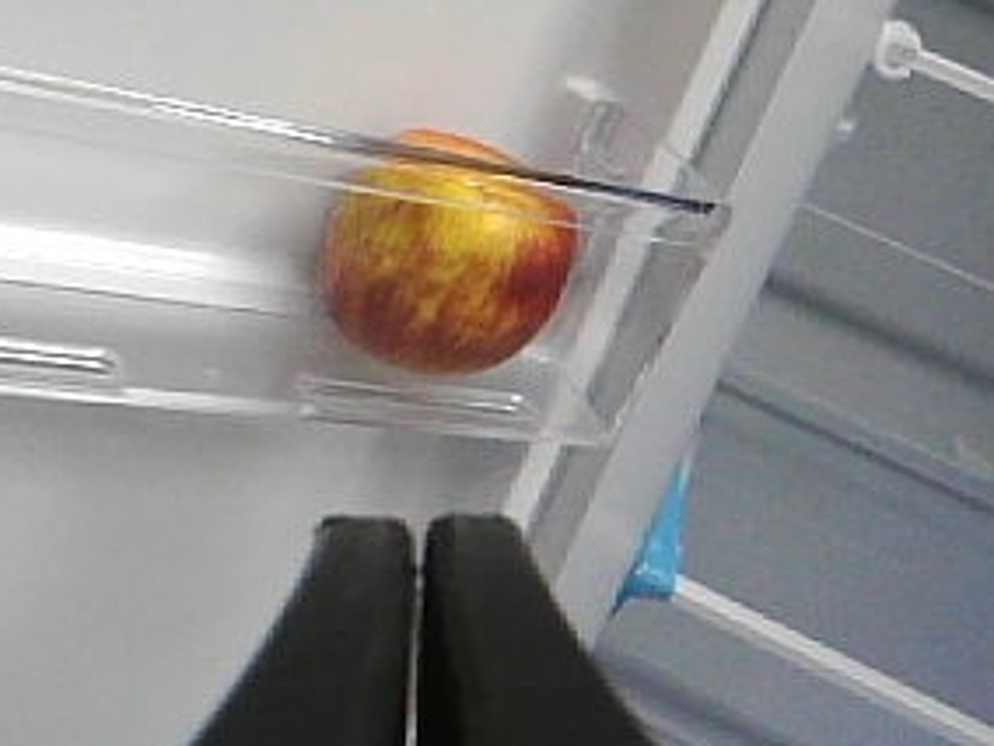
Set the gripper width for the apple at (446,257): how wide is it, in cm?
7.1
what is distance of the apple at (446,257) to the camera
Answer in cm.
49.1
